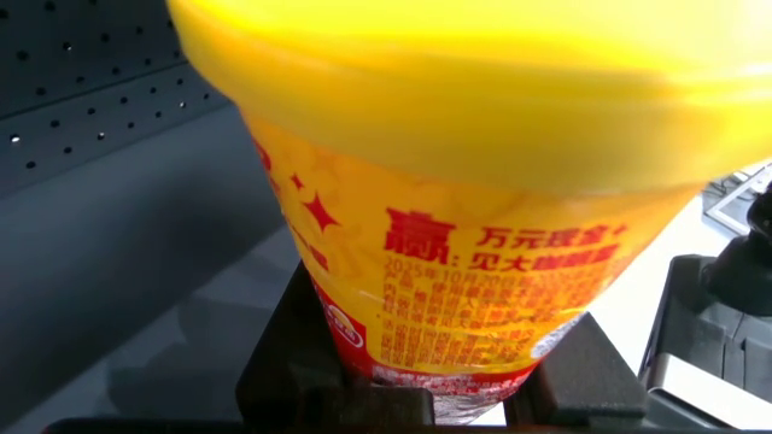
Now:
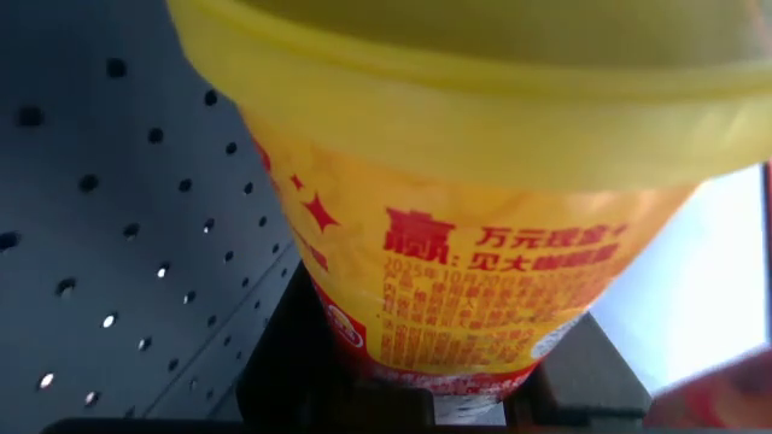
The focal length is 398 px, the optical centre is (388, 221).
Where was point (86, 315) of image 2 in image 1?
out of view
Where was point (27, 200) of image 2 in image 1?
out of view
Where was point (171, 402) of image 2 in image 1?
[73, 102]
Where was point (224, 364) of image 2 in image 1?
[116, 111]
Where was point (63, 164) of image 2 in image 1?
out of view
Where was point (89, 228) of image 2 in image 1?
out of view
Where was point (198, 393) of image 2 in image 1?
[92, 116]
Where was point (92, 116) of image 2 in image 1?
out of view
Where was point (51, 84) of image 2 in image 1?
out of view
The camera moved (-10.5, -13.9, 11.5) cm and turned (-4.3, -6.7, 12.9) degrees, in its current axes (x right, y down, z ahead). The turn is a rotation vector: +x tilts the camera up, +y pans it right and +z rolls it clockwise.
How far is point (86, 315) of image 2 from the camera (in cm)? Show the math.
In image 1: out of view, so can't triangulate
Estimated depth ~ 12.1 cm
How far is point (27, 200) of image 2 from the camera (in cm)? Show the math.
In image 1: out of view, so can't triangulate
Estimated depth ~ 9.3 cm
